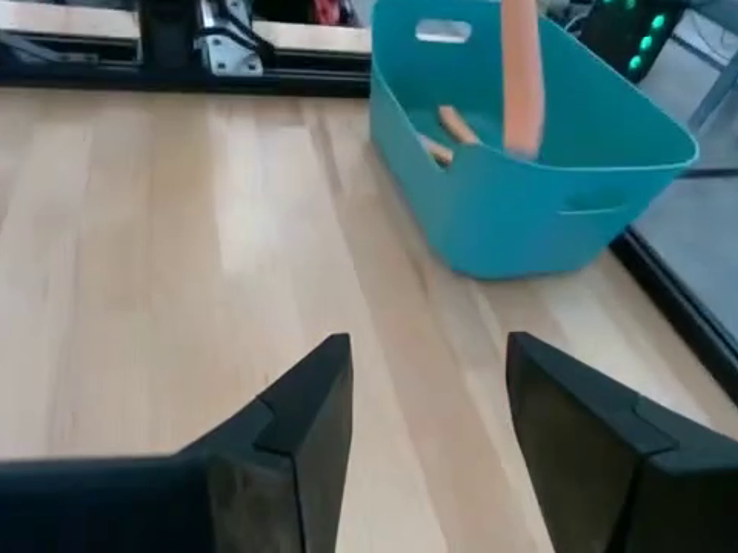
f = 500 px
- How far away does the point at <432, 52> sit from the point where this was shot?
A. 79 cm B. 49 cm C. 31 cm
- B
- Is the point at <568, 446> at a shallower depth than the point at <440, 111>?
A. No B. Yes
- B
- How far off is the point at <652, 103> from whoever took this picture?
A. 38 cm B. 17 cm C. 177 cm D. 82 cm
- A
